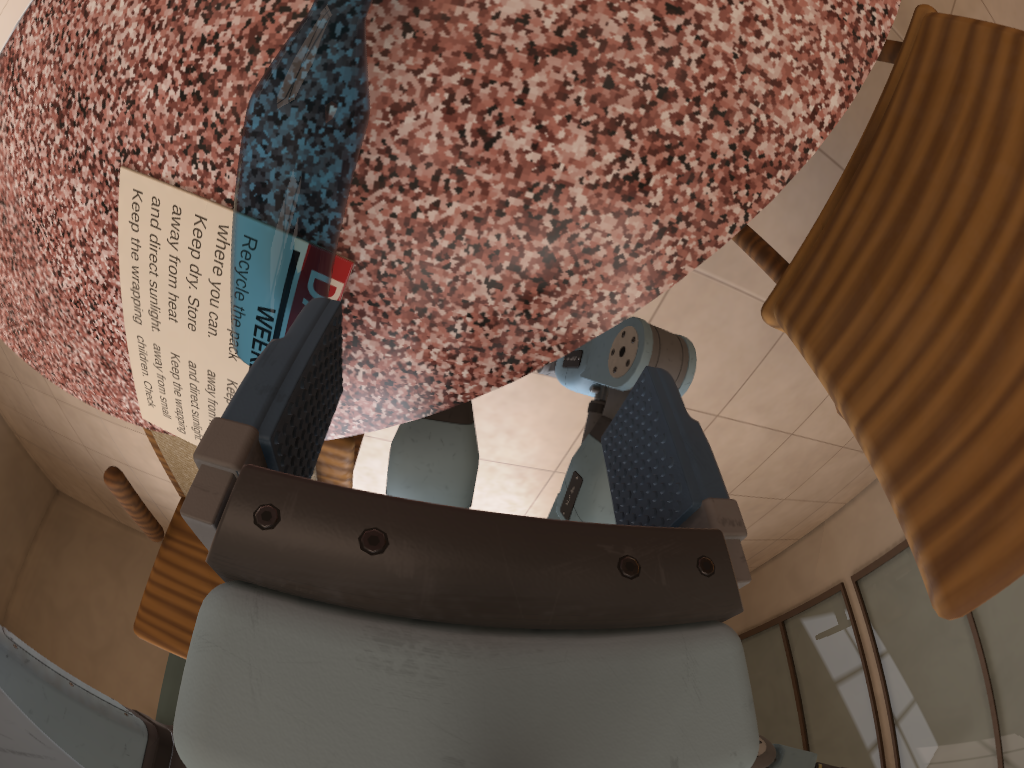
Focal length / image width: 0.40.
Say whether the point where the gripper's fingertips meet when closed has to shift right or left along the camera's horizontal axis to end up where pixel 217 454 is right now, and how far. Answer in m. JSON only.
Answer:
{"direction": "left", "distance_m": 0.048}

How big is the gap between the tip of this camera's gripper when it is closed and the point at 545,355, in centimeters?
18.8

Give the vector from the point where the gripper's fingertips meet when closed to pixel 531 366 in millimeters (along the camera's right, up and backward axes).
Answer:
(23, 12, -192)

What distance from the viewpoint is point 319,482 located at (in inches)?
2.45

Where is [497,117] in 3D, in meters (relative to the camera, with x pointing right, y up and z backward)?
(-0.008, 0.148, -0.196)

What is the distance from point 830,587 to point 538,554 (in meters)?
3.340

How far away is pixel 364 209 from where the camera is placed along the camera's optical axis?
0.232 metres

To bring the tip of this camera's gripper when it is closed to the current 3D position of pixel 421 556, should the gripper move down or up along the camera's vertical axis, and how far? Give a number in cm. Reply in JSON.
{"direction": "down", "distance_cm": 2.8}

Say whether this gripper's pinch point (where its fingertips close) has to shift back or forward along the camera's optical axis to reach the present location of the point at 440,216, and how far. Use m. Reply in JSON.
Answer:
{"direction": "forward", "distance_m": 0.107}

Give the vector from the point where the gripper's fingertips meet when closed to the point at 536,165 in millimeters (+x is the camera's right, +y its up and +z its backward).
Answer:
(22, 125, -85)

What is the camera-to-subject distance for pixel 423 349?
0.310 m

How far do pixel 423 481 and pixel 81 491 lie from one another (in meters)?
4.410

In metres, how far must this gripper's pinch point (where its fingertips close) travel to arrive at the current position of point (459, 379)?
0.204

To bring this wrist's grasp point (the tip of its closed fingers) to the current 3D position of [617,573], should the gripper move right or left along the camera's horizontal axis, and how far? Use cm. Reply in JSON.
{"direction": "right", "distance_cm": 2.6}

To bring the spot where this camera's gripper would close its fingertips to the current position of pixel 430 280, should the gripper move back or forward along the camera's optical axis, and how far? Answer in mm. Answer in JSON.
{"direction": "forward", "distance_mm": 138}

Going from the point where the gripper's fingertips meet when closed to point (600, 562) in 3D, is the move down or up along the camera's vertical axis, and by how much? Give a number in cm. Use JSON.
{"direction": "down", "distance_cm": 3.2}

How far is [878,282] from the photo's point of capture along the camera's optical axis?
1.203 feet

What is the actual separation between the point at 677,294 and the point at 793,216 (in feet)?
1.420

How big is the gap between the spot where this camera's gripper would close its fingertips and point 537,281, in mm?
157

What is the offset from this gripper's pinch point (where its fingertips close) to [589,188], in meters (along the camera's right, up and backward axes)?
(0.054, 0.116, -0.095)
